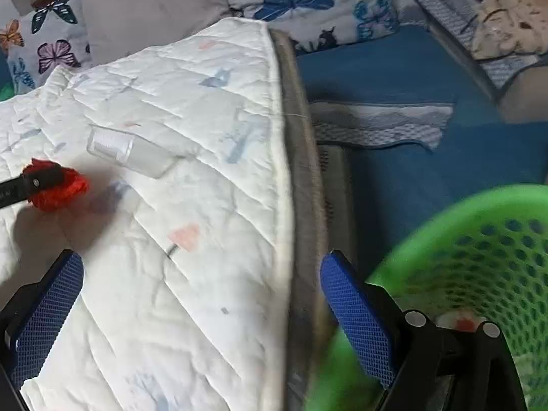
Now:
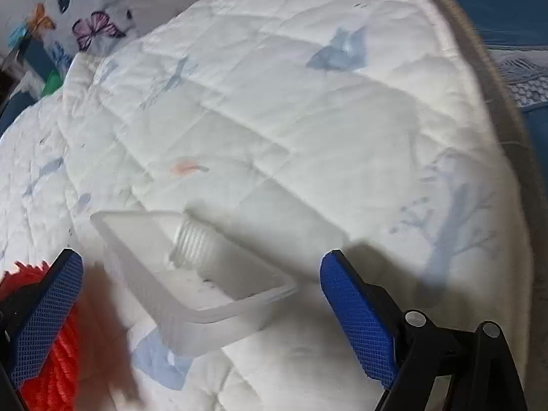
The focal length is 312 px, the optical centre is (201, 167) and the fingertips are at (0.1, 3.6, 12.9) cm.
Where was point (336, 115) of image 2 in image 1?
[205, 103]
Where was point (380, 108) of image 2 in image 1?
[226, 99]
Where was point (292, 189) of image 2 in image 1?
[180, 132]
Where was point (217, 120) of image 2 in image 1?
[149, 106]
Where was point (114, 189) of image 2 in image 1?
[83, 138]
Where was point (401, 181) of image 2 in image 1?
[227, 124]
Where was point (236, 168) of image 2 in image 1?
[155, 124]
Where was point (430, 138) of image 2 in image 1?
[247, 111]
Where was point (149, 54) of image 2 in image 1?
[112, 73]
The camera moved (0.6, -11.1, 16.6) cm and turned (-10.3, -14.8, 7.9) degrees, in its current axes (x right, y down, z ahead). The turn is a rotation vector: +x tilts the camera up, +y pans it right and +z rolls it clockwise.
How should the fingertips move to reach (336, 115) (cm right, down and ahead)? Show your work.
Match in image 1: (205, 103)
Lens distortion: large, but it mostly cancels out here
Corrected for the turn = (205, 103) rotated by (10.3, 14.8, -7.9) degrees = (276, 32)
Parallax in y = 32 − 115 = -83 px
Pixels from centre = 32 − 167 = -135 px
Depth = (focal length × move down − pixels from centre × move ahead) / parallax = (312 × (-11.1) − (-135) × 16.6) / (-83) = (-3463.2 − (-2241)) / (-83) = -1222.2 / (-83) = 14.7 cm
Right of the camera ≈ 6.9 cm
Down from the camera ≈ -2.6 cm
Offset = (right, down, depth) − fingertips = (6.9, -2.6, 14.7) − (0.1, 3.6, 12.9) = (6.8, -6.2, 1.8) cm
If I closed now, would that point be between the fingertips? no
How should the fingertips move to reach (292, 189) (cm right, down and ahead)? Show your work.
Match in image 1: (180, 132)
Lens distortion: small
Corrected for the turn = (180, 132) rotated by (10.3, 14.8, -7.9) degrees = (253, 70)
Parallax in y = 70 − 189 = -119 px
Pixels from centre = 70 − 167 = -97 px
Depth = (focal length × move down − pixels from centre × move ahead) / parallax = (312 × (-11.1) − (-97) × 16.6) / (-119) = (-3463.2 − (-1610.2)) / (-119) = -1853 / (-119) = 15.6 cm
Right of the camera ≈ 4.7 cm
Down from the camera ≈ 1.2 cm
Offset = (right, down, depth) − fingertips = (4.7, 1.2, 15.6) − (0.1, 3.6, 12.9) = (4.6, -2.4, 2.7) cm
If I closed now, would that point be between the fingertips? no
